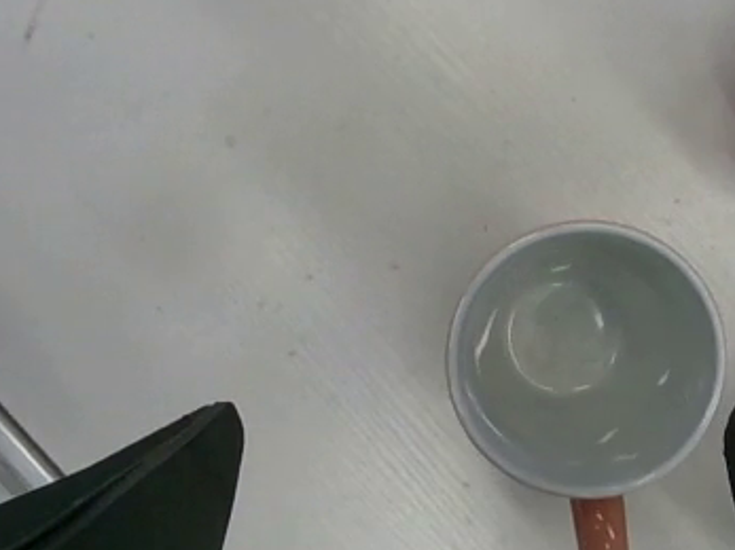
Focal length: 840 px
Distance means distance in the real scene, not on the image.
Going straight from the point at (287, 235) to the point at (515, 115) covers 107 mm.
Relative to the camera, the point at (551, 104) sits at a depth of 338 mm.
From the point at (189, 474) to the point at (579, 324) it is 236 mm.
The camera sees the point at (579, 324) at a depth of 334 mm.
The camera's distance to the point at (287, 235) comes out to 354 mm.
